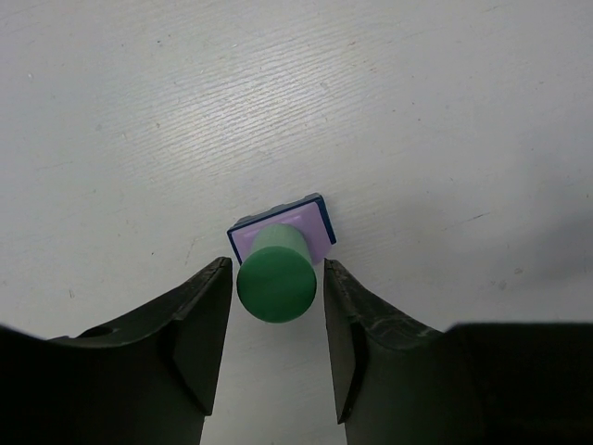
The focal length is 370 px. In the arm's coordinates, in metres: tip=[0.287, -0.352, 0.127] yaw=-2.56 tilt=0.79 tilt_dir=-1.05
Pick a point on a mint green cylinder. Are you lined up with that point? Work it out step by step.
Mint green cylinder: pixel (276, 280)
Spot straight below the gripper: (276, 266)
Gap right in the picture ≈ 0.000 m
Gap up in the picture ≈ -0.002 m
Picture right, in the arm's axes = (cos(yaw), sin(yaw)) = (cos(-2.56), sin(-2.56)) = (-0.836, -0.549)
Picture up, in the arm's axes = (-sin(yaw), cos(yaw)) = (0.549, -0.836)
Move = gap right × picture right + gap up × picture up = 0.000 × (-0.836, -0.549) + (-0.002) × (0.549, -0.836) = (-0.001, 0.002) m
Target = tip + move = (0.287, -0.352) + (-0.001, 0.002) = (0.286, -0.350) m
Distance to move = √((-0.001)² + 0.002²) = 0.002 m
Lined up (within 0.02 m)? 0.002 < 0.02, so yes
